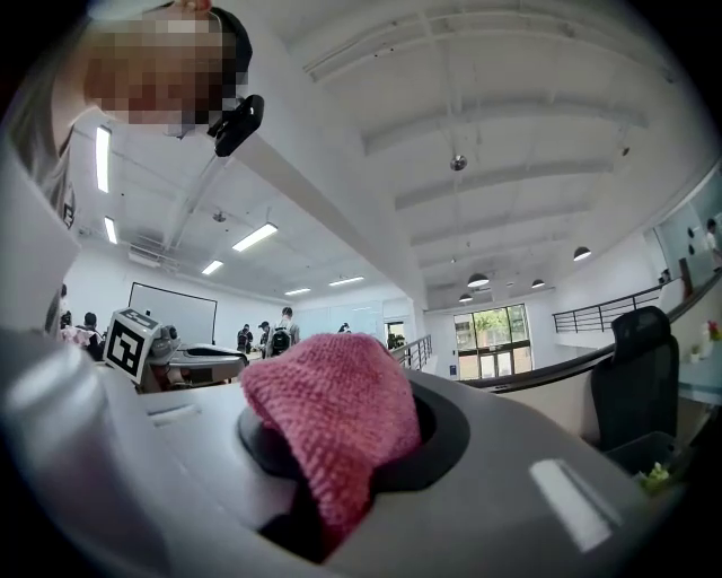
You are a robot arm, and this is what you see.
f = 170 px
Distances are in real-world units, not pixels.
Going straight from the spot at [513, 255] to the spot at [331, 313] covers 7.04 m.
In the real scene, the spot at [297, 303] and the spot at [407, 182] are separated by 6.26 m, point to point.
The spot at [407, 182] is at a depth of 2.78 m.
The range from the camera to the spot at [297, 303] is 7.13 m.
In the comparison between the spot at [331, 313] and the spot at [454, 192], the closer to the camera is the spot at [454, 192].
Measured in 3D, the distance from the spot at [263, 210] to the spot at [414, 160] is 3.02 m.
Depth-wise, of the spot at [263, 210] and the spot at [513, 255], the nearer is the spot at [263, 210].
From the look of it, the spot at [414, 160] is 2.34 m from the camera.
